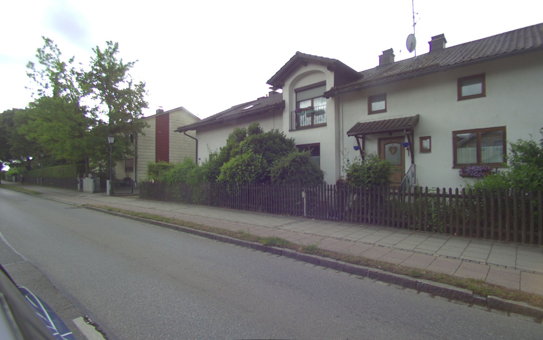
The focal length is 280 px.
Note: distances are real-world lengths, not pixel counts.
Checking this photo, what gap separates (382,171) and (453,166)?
160 inches

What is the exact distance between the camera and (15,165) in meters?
44.4

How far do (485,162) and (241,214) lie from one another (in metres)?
8.26

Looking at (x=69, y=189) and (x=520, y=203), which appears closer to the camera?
(x=520, y=203)

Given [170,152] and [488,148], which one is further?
[170,152]

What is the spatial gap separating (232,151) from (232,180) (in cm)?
169

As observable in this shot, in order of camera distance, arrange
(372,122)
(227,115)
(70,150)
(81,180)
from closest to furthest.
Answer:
(372,122)
(227,115)
(70,150)
(81,180)

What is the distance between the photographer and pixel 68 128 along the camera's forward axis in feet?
71.4

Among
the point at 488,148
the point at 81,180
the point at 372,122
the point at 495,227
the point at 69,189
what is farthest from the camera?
the point at 69,189

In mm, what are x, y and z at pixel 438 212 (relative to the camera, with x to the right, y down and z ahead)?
(3886, 946, 6402)

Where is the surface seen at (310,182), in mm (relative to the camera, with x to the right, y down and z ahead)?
(1427, 441, 9380)

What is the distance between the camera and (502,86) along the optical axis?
8.96 meters

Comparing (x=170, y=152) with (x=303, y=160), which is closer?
(x=303, y=160)

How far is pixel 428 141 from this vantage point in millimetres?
11817

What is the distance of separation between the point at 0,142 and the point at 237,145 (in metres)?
49.8

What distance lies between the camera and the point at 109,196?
19479 millimetres

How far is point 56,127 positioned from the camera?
21.9 meters

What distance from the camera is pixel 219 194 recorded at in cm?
1153

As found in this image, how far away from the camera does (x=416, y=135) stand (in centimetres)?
1064

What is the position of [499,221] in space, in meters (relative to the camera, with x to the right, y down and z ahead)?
(4.66, 1.03, 5.66)

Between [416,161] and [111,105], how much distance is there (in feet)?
89.1

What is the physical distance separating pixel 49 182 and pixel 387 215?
39.0 metres

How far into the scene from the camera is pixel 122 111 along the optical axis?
27359 millimetres
